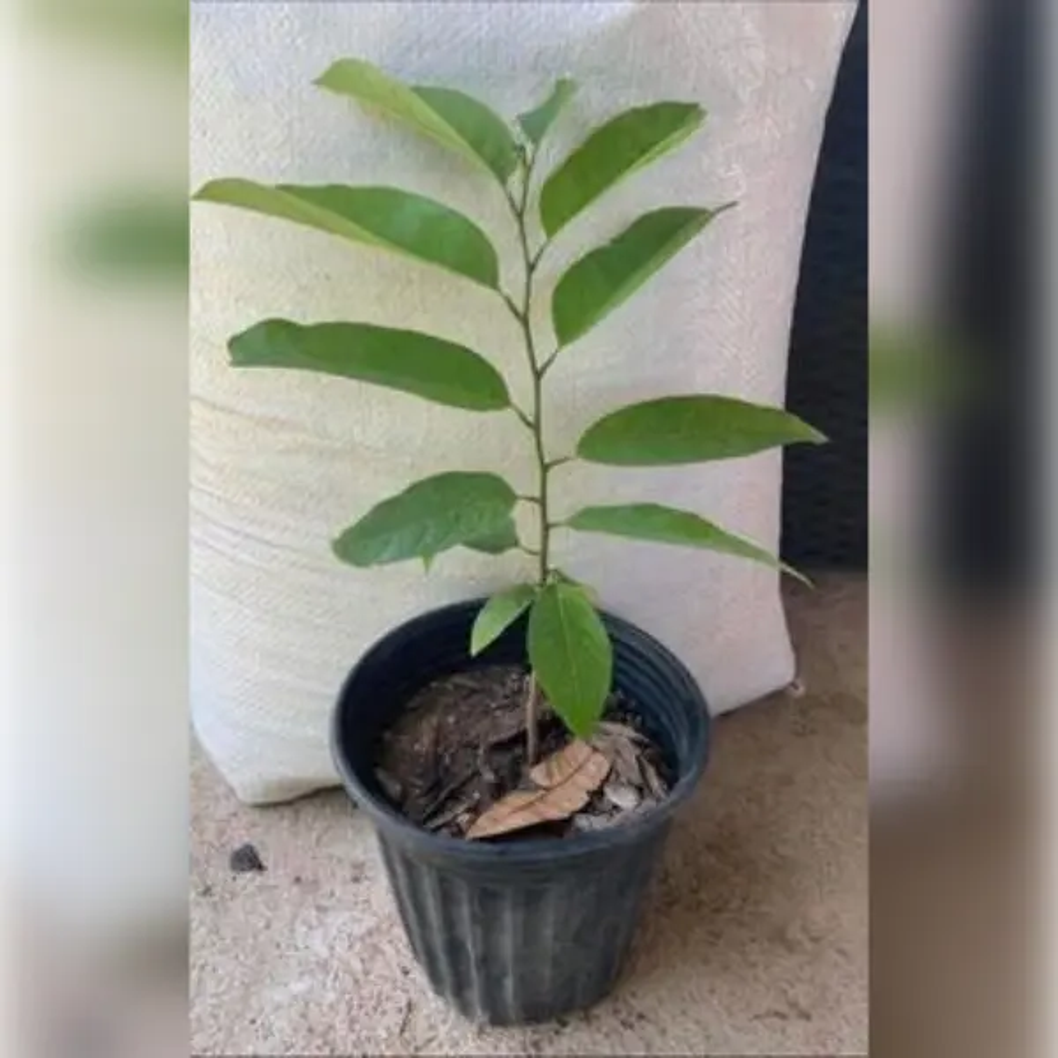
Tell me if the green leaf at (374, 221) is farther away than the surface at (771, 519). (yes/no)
No.

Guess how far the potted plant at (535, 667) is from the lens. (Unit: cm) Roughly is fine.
107

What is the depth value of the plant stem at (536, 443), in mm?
1086

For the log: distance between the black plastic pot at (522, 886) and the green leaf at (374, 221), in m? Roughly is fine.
0.30

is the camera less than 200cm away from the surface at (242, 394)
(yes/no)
Yes.

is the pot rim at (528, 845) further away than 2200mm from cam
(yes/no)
No.

